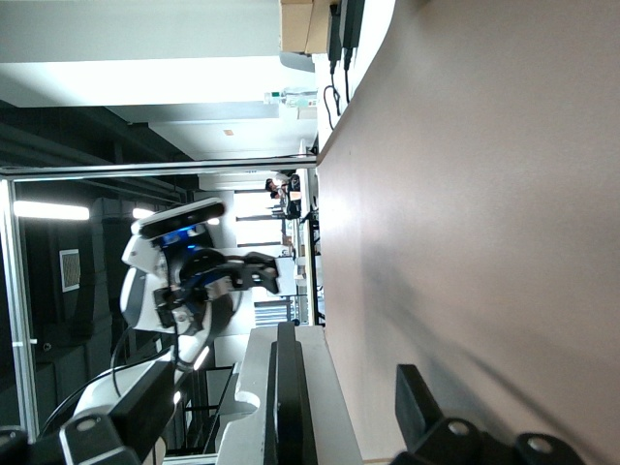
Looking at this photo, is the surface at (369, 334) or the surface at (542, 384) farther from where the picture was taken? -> The surface at (369, 334).
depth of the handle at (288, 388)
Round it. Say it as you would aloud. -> Nine inches.
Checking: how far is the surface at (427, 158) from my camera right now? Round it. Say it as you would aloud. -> Fourteen inches.
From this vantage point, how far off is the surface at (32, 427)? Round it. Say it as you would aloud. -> Fifty-five inches.
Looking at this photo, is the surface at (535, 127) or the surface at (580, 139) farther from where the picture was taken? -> The surface at (535, 127).
